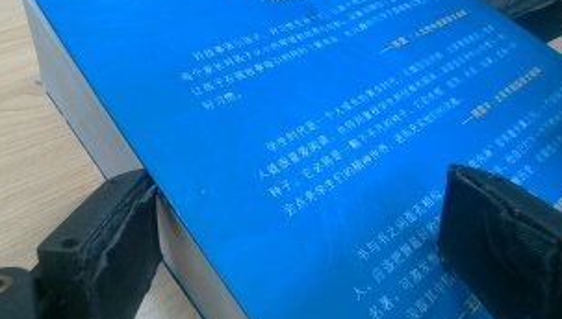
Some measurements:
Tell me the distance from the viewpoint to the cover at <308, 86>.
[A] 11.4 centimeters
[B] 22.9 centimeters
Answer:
[A] 11.4 centimeters
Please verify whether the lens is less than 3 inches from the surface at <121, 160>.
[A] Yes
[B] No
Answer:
[B] No
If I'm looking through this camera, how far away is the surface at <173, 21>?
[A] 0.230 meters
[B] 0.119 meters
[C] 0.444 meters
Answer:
[B] 0.119 meters
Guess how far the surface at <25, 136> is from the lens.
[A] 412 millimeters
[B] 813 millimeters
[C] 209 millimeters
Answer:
[C] 209 millimeters
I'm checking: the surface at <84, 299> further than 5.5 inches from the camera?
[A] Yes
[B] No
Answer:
[B] No
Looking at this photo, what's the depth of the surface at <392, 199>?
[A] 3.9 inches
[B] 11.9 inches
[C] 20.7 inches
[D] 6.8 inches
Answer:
[A] 3.9 inches
